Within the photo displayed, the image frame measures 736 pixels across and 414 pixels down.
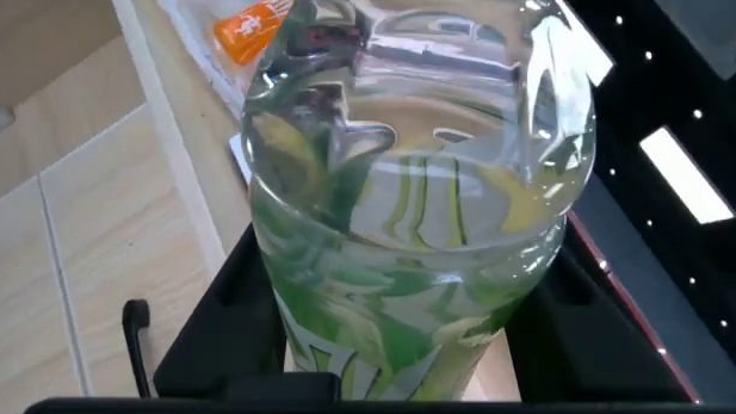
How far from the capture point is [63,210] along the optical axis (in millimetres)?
342

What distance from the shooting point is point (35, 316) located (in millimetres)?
328

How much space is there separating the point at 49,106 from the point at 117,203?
1045mm

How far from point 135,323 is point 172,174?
11.8 cm

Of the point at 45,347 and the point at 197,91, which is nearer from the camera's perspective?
the point at 45,347

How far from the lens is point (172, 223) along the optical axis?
30.7cm

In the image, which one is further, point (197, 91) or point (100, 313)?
point (197, 91)

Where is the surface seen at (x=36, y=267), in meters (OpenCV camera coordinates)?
(-0.288, 0.053, 0.338)

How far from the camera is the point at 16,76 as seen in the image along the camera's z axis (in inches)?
40.74

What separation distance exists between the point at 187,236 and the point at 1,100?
119.8cm

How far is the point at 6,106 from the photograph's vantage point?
3.567ft

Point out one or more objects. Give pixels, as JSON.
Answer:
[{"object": "green bottle", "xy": [413, 229]}]

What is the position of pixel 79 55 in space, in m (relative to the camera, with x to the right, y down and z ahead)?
(-0.798, -0.420, 1.070)

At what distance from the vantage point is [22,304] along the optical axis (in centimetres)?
33.5

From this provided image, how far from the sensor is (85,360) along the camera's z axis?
1.006 feet

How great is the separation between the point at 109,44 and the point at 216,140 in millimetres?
974

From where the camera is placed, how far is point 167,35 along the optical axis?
42.6 cm
